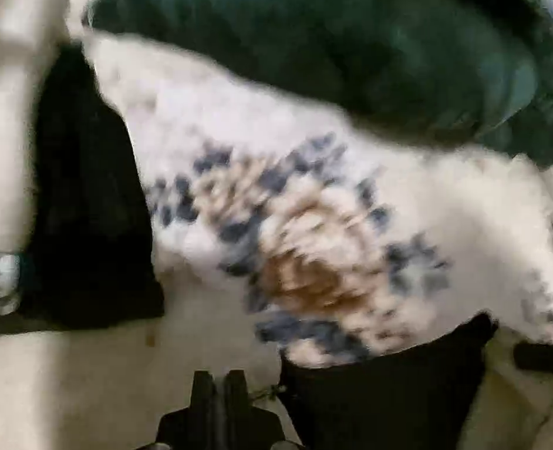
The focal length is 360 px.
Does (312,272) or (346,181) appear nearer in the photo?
(312,272)

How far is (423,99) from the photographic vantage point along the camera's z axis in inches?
11.83

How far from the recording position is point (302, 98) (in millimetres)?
316

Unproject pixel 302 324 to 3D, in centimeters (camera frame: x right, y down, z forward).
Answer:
(1.5, 5.2, 18.6)

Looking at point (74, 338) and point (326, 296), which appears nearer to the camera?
point (74, 338)

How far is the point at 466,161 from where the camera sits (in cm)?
39.0

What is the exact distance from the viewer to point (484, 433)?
0.584 ft

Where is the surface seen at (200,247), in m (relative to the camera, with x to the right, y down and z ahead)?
(-0.040, 0.012, 0.188)

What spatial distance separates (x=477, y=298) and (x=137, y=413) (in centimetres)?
26.8

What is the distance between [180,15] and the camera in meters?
0.305

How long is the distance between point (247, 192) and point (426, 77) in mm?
203

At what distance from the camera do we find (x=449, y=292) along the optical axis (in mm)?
251

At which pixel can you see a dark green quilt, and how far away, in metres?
(358, 16), 0.275 metres

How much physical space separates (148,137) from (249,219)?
86 millimetres

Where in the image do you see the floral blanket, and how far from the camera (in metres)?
(304,251), 0.213 metres

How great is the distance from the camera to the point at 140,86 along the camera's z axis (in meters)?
0.248

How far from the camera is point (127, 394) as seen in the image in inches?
4.95

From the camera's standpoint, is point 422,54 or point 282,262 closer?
point 282,262

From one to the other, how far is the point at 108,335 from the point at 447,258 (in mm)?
253
